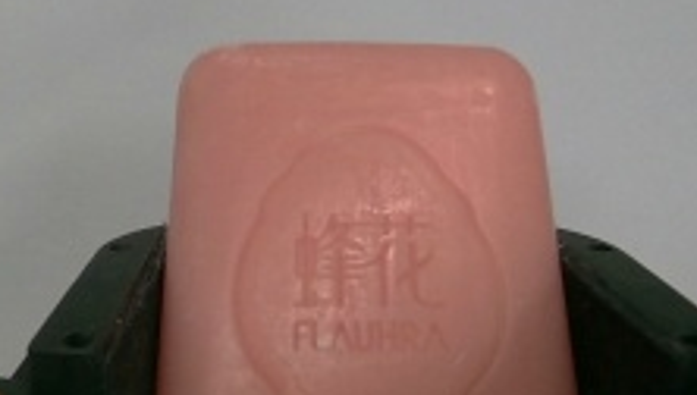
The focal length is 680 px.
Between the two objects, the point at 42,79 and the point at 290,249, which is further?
the point at 42,79

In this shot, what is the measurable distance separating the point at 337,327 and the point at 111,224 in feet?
0.351

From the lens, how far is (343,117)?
3.24 inches

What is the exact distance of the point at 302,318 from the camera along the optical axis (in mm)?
73

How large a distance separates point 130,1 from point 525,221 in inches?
5.97

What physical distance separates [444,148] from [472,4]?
13.9 centimetres

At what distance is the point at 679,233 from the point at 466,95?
0.404ft

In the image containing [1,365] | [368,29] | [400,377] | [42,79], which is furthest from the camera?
[368,29]

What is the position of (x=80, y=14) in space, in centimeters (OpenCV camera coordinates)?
(-7.7, -5.2, 19.0)

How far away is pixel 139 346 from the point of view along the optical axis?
0.072m

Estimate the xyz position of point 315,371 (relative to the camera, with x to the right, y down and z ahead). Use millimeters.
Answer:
(-4, 19, 72)

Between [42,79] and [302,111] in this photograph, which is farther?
[42,79]

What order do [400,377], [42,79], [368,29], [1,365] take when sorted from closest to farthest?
[400,377]
[1,365]
[42,79]
[368,29]

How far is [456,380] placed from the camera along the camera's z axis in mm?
73

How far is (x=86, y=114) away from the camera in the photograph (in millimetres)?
176

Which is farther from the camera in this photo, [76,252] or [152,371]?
[76,252]

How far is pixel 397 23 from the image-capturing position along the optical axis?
20.3 centimetres

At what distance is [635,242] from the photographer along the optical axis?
181mm

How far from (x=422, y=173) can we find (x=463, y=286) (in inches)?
0.55

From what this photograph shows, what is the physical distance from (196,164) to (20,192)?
0.345 ft

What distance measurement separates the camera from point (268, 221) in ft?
0.253

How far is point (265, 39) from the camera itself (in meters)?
0.194

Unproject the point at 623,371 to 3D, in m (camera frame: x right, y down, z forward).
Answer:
(0.029, 0.019, 0.075)
